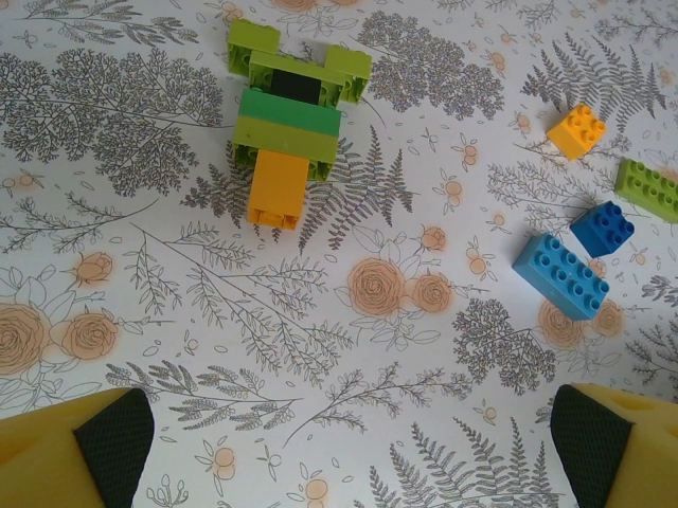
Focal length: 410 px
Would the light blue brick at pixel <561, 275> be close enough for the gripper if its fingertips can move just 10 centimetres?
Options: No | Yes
No
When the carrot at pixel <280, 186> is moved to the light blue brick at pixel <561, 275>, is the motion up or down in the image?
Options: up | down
down
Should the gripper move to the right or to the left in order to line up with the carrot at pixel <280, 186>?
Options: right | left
left
